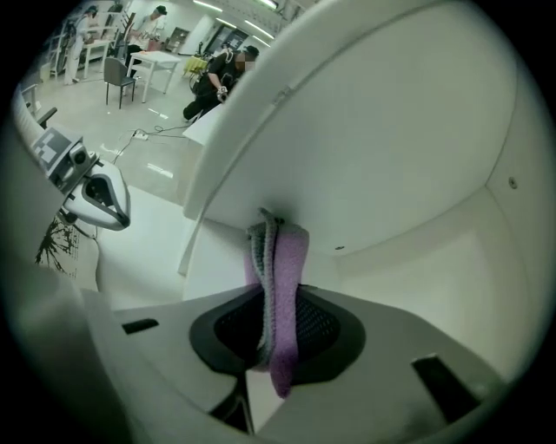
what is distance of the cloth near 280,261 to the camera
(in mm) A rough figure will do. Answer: 95
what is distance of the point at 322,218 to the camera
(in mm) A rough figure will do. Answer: 128
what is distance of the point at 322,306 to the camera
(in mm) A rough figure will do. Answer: 64
